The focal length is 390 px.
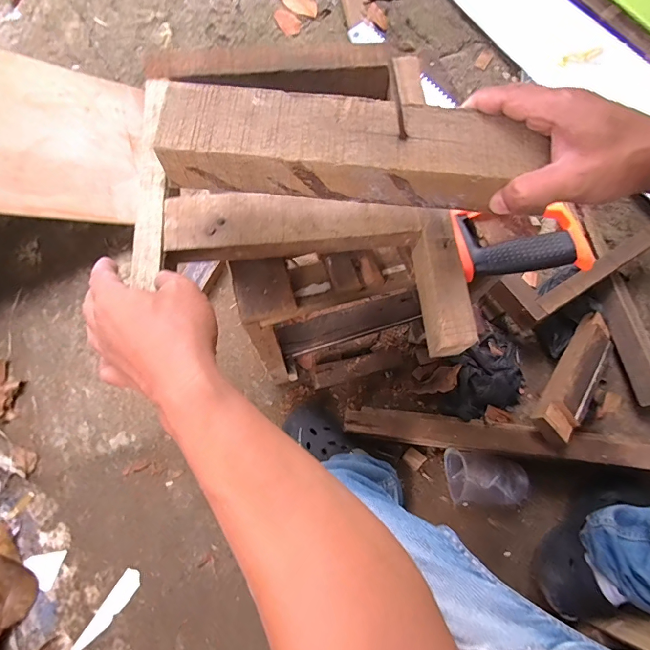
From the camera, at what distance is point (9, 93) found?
783mm

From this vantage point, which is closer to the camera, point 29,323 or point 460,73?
point 29,323

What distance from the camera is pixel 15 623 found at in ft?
2.034

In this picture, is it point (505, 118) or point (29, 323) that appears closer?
point (505, 118)

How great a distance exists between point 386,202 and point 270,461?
21.3 cm

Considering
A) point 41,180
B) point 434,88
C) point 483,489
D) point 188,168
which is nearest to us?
point 188,168

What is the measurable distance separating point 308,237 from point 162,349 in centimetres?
18.4

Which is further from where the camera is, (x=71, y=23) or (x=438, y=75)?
(x=71, y=23)

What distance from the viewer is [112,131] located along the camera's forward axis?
871 millimetres

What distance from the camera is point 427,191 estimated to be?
0.303 m

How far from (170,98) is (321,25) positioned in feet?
3.319

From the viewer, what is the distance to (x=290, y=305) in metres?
0.405

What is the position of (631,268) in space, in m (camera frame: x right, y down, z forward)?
(0.674, -0.124, 0.864)

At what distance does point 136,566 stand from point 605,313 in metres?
0.987

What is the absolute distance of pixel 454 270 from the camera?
36.7 cm

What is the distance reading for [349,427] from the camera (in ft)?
2.207

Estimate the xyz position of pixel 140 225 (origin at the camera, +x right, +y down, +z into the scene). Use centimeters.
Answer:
(-17.7, -9.5, 37.7)

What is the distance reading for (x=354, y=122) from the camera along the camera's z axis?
0.290m

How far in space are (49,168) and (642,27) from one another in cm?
144.9

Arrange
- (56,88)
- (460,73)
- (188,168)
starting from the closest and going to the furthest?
(188,168) < (56,88) < (460,73)

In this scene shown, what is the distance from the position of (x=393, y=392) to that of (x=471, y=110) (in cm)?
57.5

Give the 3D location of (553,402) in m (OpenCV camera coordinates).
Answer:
(0.371, 0.126, 0.637)

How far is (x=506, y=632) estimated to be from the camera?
0.271 m
